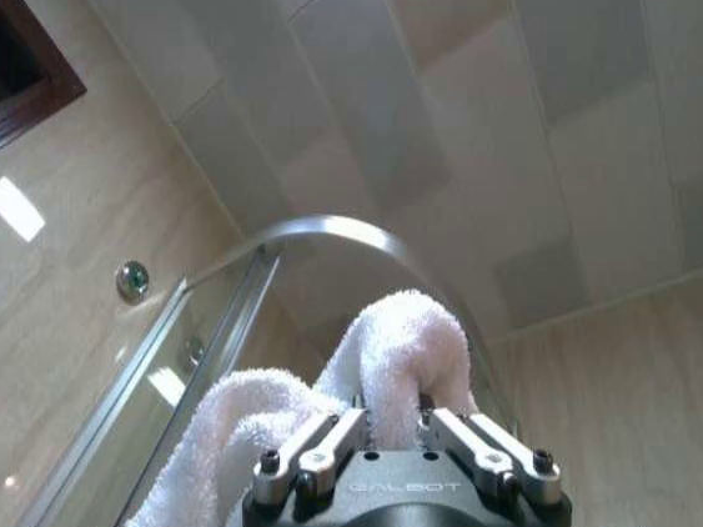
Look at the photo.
farther from viewpoint the point at (621, 230) vs the point at (109, 463) ... point at (621, 230)
the point at (121, 181) camera distance (m) ... 1.41
the point at (686, 286)-to-point at (200, 156) depth gap (m) ... 0.33
camera depth of the point at (110, 210) (m) ... 1.35
camera depth of the point at (48, 201) (m) ... 1.21
estimated 3D distance, the point at (109, 463) to the point at (121, 181) (m) ... 0.69
